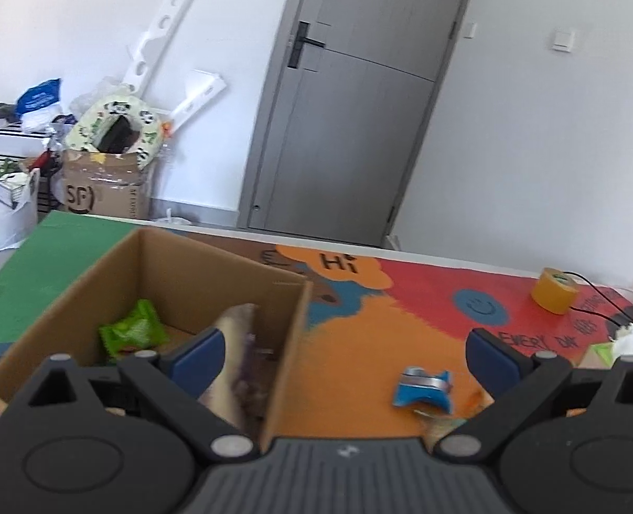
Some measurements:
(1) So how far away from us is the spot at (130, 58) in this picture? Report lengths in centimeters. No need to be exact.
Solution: Approximately 152 centimeters.
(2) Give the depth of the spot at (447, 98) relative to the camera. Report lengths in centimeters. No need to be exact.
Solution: It's 175 centimeters away.
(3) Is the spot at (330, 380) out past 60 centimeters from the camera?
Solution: No
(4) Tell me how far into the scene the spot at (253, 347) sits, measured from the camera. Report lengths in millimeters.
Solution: The depth is 303 millimeters.
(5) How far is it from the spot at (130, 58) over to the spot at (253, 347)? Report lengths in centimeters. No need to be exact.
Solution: Roughly 178 centimeters in a straight line.
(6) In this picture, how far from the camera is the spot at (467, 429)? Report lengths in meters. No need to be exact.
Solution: Close to 0.06 meters.
